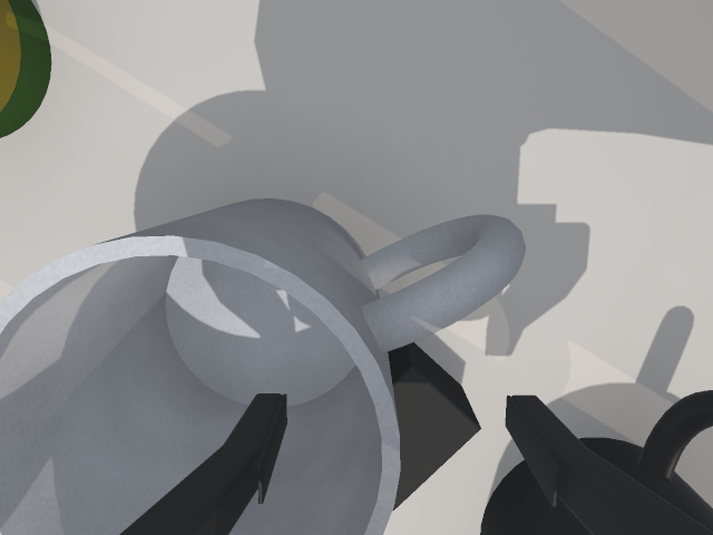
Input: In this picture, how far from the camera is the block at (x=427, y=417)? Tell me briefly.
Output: The camera is 14.9 centimetres from the block at (x=427, y=417).
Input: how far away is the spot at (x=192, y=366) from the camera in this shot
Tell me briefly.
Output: The spot at (x=192, y=366) sits about 17.6 centimetres away.
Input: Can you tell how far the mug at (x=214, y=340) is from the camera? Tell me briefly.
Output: Roughly 17.4 centimetres from the viewpoint.
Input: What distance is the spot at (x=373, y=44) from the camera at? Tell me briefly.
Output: Somewhere near 16.0 centimetres.
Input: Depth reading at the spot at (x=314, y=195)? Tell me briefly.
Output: 16.8 centimetres, roughly.
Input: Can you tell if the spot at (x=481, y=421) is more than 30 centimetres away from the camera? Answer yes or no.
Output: No
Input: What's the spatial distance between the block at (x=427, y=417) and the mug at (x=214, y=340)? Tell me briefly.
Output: Approximately 7.4 centimetres.
